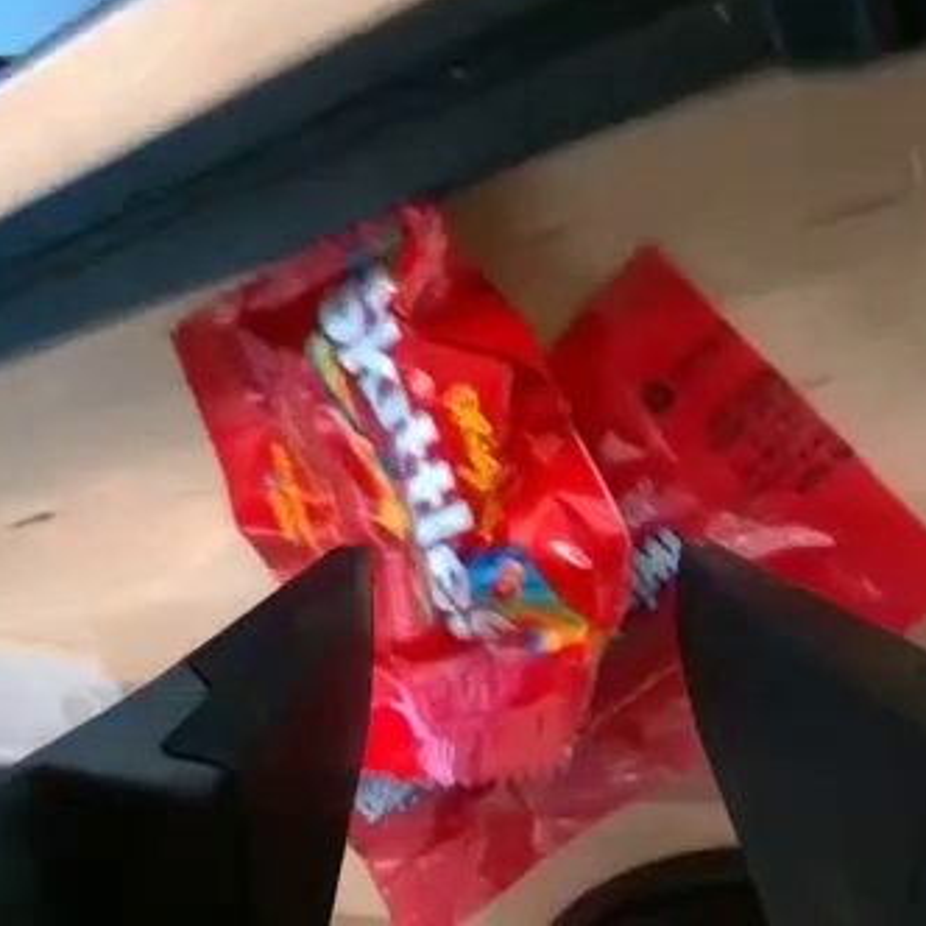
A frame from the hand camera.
> Check the wrist cam and decide if the hand goes up or down to aim at the stray red packet at (383, 408).
a) up
b) down
a
> left or right for the stray red packet at (383, 408)
a) left
b) right
a
> Along the approach axis only, how far from the fingertips to the stray red packet at (383, 408)?
0.018 m
